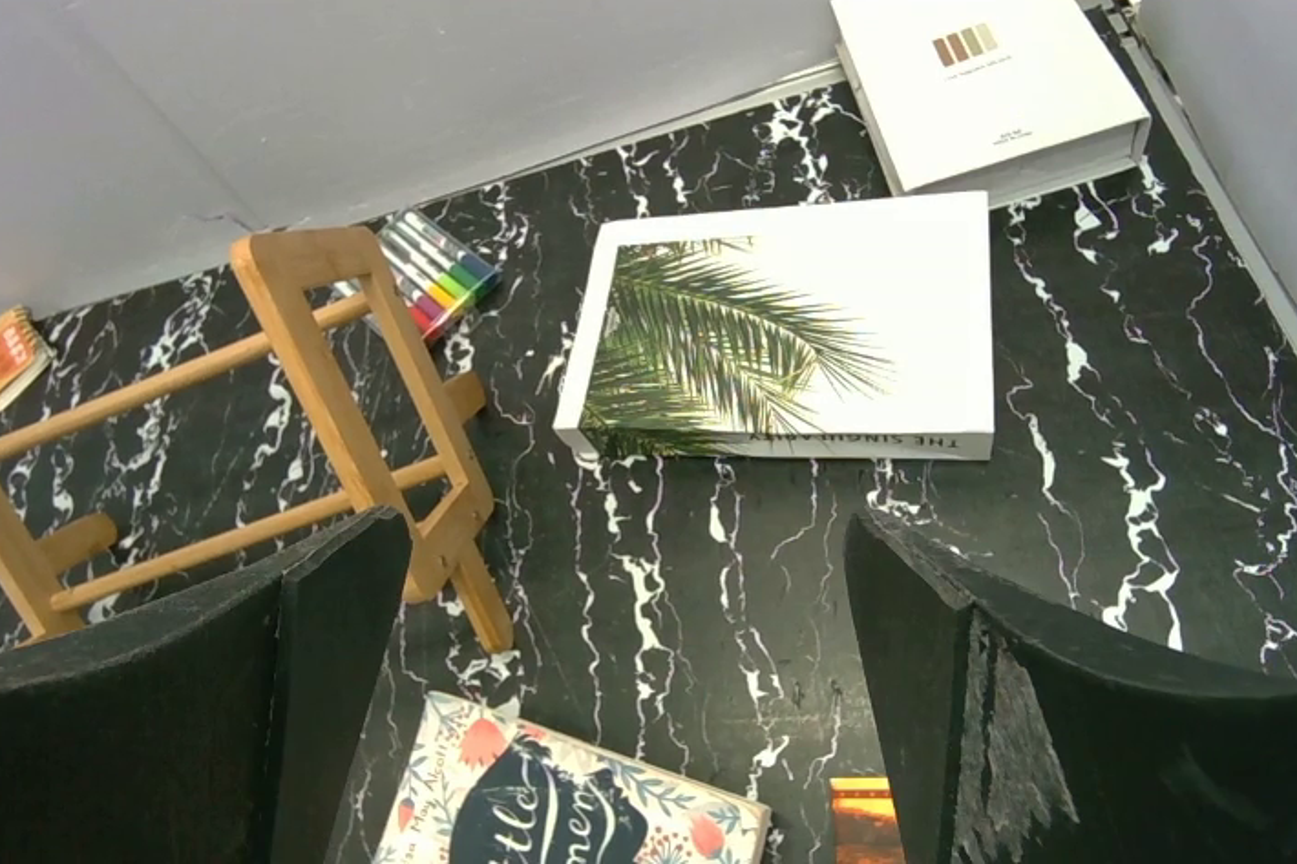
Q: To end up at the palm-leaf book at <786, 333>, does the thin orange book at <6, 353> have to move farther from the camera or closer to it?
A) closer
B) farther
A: A) closer
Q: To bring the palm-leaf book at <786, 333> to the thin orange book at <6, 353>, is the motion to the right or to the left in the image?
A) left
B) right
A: A) left
